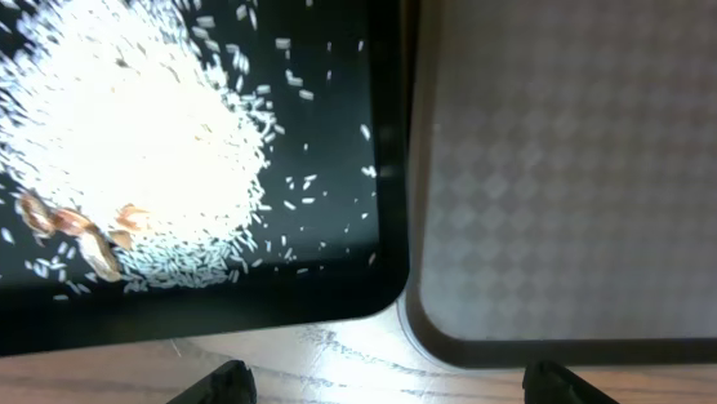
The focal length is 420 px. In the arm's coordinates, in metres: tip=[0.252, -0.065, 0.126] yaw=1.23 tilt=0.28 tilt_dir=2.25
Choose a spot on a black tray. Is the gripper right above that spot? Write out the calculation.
Black tray: pixel (23, 323)
Where the gripper would land: (347, 242)
Offset right in the image ≈ -0.157 m
Offset up in the image ≈ -0.034 m
Image right, in the arm's axes = (cos(yaw), sin(yaw)) = (cos(1.23), sin(1.23)) = (0.334, 0.942)
Image up, in the arm's axes = (-sin(yaw), cos(yaw)) = (-0.942, 0.334)
Move = offset right × image right + offset up × image up = -0.157 × (0.334, 0.942) + (-0.034) × (-0.942, 0.334) = (-0.020, -0.159) m
New position = tip + move = (0.252, -0.065) + (-0.020, -0.159) = (0.232, -0.224) m
Length of the move = √((-0.020)² + (-0.159)²) = 0.160 m
Lined up (within 0.02 m)? 0.160 ≥ 0.02, so no
